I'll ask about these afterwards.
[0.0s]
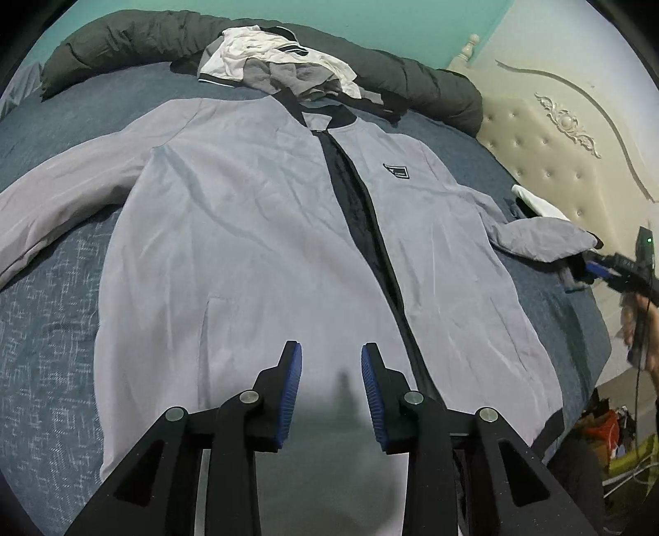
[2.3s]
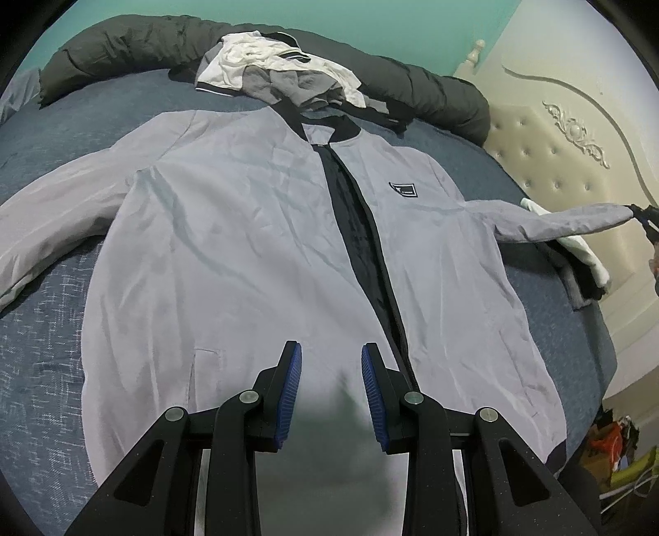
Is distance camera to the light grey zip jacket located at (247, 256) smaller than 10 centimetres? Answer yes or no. No.
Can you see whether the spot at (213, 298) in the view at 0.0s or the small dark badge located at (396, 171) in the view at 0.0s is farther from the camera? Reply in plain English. That's the small dark badge located at (396, 171) in the view at 0.0s.
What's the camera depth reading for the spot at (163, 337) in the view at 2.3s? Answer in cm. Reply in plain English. Roughly 13.2 centimetres.
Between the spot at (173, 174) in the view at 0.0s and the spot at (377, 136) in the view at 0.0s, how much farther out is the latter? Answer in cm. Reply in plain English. by 23.2 centimetres
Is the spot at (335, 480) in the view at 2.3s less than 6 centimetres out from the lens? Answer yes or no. No.
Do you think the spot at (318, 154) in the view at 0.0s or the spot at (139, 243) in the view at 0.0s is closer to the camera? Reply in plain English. That's the spot at (139, 243) in the view at 0.0s.
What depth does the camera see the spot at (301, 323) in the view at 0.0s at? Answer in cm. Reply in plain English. About 18.1 centimetres.
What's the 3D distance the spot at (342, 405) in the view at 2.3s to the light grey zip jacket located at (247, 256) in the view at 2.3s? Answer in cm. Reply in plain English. My estimate is 13.4 centimetres.
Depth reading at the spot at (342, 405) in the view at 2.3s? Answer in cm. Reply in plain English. 16.0 centimetres from the camera.
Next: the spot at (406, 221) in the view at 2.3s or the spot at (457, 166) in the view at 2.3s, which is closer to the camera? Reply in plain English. Closer: the spot at (406, 221) in the view at 2.3s
